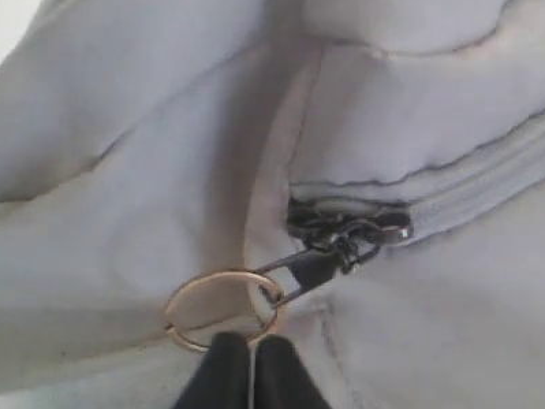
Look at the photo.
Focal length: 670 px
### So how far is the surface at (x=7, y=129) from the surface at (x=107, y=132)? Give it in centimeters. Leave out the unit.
2.3

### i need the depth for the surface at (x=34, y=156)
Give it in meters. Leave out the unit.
0.160

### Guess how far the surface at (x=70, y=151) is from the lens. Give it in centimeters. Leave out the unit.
16.0

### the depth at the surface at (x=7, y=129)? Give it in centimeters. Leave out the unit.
15.5

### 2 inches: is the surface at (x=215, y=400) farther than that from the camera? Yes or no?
Yes

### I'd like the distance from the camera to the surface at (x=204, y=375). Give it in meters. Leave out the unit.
0.098

